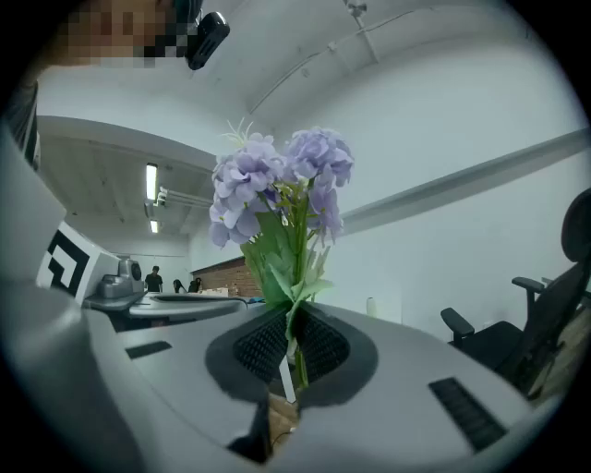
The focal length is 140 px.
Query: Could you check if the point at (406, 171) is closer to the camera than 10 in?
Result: no
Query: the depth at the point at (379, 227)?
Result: around 26.6 in
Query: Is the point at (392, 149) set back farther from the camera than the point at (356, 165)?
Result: no
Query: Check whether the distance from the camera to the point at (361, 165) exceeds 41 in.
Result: no
